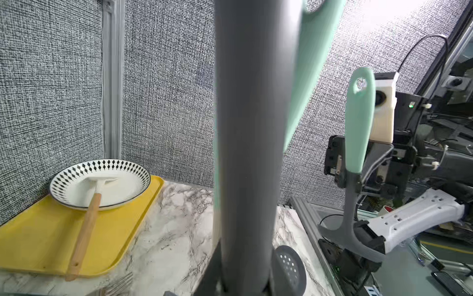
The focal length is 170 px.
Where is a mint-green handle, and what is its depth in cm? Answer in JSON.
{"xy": [360, 99], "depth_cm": 13.6}
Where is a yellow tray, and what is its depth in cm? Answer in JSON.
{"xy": [46, 224], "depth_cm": 32.5}
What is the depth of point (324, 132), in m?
0.624
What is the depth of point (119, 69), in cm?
49.1
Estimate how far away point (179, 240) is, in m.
0.391
